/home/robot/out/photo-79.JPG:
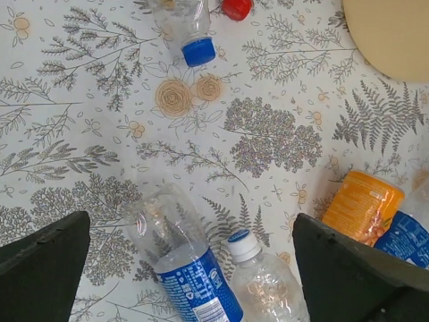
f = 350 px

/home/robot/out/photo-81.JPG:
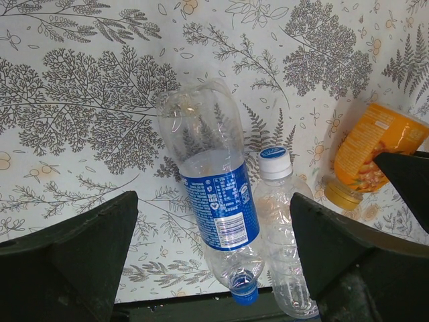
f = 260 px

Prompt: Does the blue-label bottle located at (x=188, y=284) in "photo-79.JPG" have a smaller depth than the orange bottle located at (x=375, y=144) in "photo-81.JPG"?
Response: No

